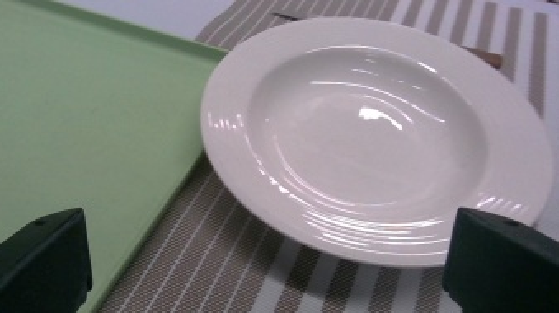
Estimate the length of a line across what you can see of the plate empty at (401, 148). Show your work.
Real size ≈ 21.0 cm
Opposite edges: (202, 99), (550, 186)
Size in the image = sqrt((550 - 202)^2 + (186 - 99)^2) = 359 px
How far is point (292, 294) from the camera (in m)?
0.200
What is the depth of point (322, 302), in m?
0.198
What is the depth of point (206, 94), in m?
0.239
